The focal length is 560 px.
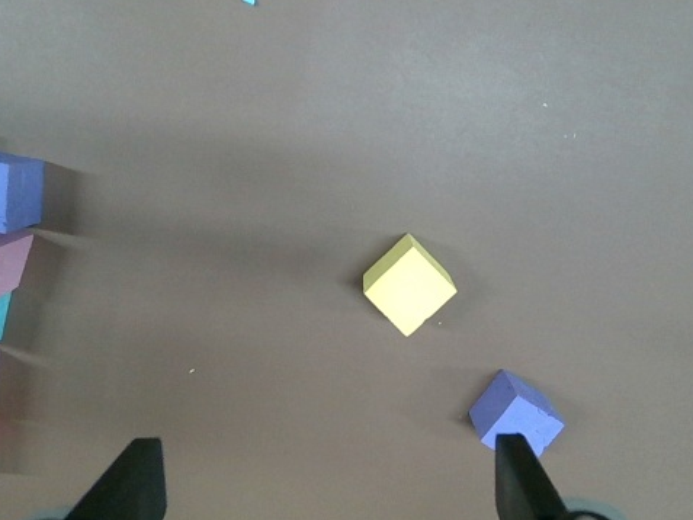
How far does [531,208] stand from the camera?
54.1 cm

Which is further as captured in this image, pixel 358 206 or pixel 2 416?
pixel 2 416

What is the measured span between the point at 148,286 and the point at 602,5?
509 mm

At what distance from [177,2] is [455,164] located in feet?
0.966

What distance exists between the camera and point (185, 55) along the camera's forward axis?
0.513m

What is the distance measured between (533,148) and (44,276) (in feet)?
1.633

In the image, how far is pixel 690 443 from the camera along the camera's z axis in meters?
0.600

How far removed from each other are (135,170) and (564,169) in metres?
0.411

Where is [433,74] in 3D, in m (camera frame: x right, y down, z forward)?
(0.081, -0.172, 0.512)

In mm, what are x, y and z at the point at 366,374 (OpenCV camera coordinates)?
(21, 118, 588)

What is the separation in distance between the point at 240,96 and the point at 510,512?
0.461 meters

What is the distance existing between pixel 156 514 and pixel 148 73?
0.459 m

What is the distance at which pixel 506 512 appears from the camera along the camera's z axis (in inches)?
5.38

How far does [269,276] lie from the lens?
56.5 centimetres

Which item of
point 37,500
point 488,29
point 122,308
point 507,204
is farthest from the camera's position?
point 37,500

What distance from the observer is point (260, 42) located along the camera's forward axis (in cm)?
50.9

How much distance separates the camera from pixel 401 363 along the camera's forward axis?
58.4 cm

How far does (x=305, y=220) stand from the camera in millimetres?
549

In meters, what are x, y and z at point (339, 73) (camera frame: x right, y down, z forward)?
(-0.007, -0.173, 0.513)

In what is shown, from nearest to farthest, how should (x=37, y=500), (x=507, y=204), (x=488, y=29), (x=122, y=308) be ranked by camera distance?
(x=488, y=29)
(x=507, y=204)
(x=122, y=308)
(x=37, y=500)

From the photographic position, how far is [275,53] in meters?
0.510

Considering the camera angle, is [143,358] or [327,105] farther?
[143,358]

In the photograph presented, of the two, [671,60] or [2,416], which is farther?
[2,416]
